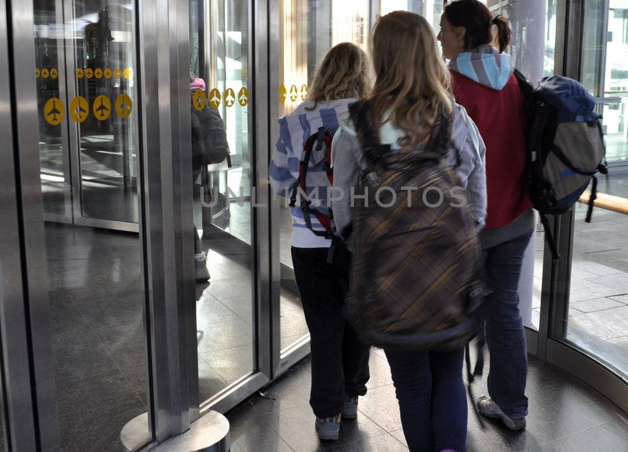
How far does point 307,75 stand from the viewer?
4300 mm

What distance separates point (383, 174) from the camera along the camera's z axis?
2353mm

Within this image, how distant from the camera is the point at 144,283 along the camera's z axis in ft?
10.3

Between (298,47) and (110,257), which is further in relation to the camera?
(298,47)

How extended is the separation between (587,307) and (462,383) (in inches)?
65.1

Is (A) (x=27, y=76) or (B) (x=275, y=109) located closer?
(A) (x=27, y=76)

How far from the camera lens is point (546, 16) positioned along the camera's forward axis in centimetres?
431

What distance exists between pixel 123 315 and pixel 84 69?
0.96 metres

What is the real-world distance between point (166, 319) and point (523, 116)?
1746 millimetres

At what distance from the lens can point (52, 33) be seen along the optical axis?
2566 millimetres

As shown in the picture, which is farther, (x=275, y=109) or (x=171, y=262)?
(x=275, y=109)

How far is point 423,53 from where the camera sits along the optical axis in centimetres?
259

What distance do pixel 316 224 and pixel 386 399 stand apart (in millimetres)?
1246

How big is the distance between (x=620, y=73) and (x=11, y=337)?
2.98 m

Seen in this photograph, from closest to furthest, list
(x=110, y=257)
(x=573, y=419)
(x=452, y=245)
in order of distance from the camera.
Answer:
1. (x=452, y=245)
2. (x=110, y=257)
3. (x=573, y=419)

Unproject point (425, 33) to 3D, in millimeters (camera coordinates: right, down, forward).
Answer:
(374, -644, 2619)

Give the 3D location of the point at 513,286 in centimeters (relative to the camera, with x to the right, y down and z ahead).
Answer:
(90, 27, 354)

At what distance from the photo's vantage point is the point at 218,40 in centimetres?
344

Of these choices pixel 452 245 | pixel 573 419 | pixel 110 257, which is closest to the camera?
pixel 452 245

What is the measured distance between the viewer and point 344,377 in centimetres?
360

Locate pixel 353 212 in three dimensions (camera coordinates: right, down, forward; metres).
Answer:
(0.12, -0.04, 2.46)

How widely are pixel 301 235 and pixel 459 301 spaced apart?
0.93 meters

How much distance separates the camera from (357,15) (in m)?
4.66
